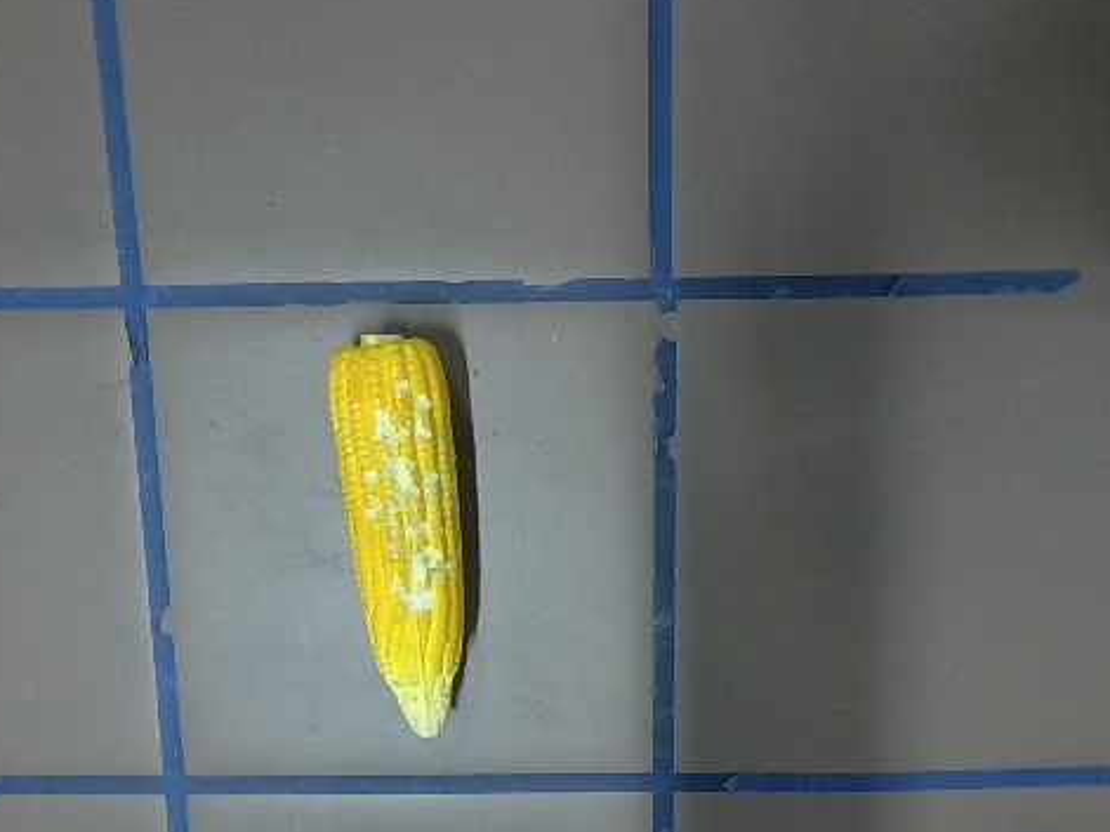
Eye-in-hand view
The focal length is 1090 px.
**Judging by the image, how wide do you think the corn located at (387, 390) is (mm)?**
The corn located at (387, 390) has a width of 46mm.

